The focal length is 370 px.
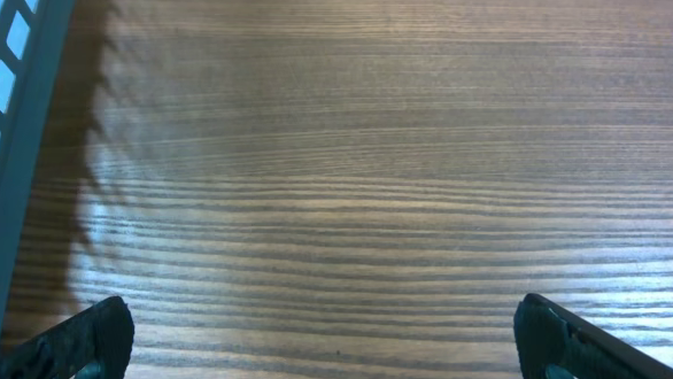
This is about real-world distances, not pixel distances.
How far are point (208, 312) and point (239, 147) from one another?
0.102 meters

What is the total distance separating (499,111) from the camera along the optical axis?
0.264 m

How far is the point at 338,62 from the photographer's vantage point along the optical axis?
0.903 ft

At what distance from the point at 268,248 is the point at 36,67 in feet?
0.597

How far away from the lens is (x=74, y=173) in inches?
8.83

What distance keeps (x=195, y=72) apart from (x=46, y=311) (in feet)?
0.567

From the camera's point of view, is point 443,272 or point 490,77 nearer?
point 443,272

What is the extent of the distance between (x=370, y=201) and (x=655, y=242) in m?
0.175

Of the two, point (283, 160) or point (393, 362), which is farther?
point (283, 160)

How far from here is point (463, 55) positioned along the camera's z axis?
28.6 cm

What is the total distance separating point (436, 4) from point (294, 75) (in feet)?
0.464

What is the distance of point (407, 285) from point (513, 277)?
0.062m

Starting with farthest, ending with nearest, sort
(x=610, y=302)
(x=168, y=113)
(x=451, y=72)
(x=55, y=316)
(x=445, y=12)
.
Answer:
(x=445, y=12), (x=451, y=72), (x=168, y=113), (x=610, y=302), (x=55, y=316)

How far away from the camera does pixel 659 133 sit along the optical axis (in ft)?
0.869

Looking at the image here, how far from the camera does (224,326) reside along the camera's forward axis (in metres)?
0.194

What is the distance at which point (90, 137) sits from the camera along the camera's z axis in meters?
0.236

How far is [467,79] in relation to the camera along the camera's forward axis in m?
0.275

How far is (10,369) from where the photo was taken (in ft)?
0.196

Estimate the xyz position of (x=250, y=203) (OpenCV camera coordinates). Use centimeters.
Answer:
(-5.2, 0.9, 22.4)

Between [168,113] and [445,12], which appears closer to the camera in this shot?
[168,113]

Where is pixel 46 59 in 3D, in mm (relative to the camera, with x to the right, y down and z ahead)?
(-189, -85, 234)

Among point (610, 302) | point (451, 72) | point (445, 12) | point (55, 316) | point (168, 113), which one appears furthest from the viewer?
point (445, 12)

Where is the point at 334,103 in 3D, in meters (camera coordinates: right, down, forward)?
(-0.001, -0.059, 0.259)
